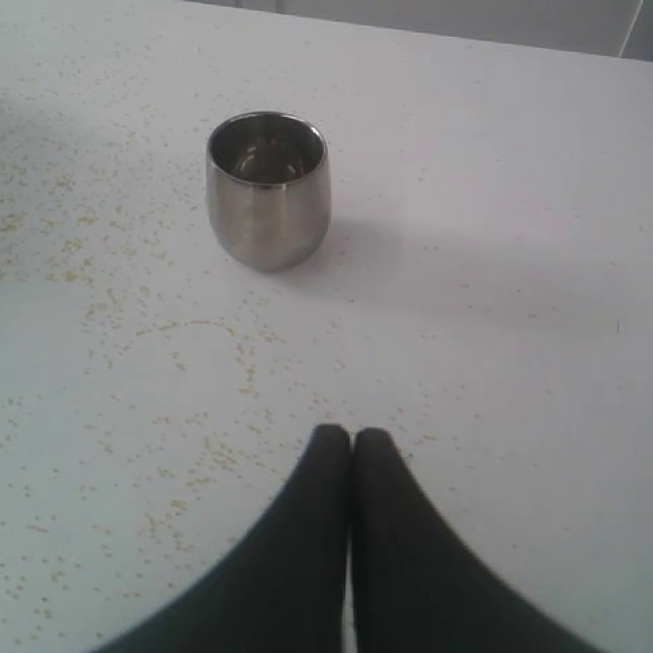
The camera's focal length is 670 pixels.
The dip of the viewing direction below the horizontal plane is 53 deg.
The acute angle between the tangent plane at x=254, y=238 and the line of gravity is 2 deg.
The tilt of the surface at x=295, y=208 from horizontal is 90 deg.
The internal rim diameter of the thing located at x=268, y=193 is 63 mm.
